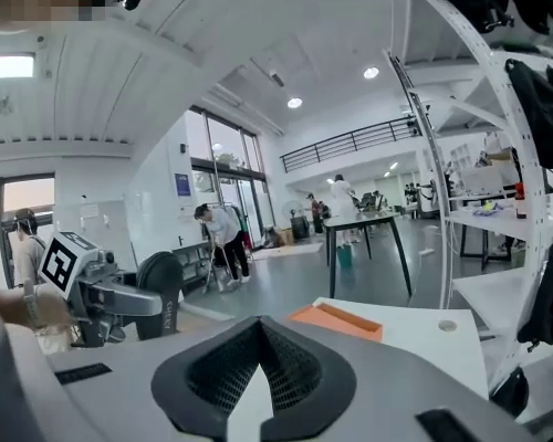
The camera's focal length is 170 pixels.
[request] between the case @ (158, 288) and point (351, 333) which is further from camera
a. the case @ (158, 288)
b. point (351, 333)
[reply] b
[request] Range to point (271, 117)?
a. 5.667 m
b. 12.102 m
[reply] a
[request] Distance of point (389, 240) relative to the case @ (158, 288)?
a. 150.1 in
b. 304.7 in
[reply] a
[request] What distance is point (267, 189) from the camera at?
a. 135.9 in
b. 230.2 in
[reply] b
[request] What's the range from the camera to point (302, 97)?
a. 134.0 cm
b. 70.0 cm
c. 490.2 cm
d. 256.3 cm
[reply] c
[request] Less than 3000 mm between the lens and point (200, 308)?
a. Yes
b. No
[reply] a
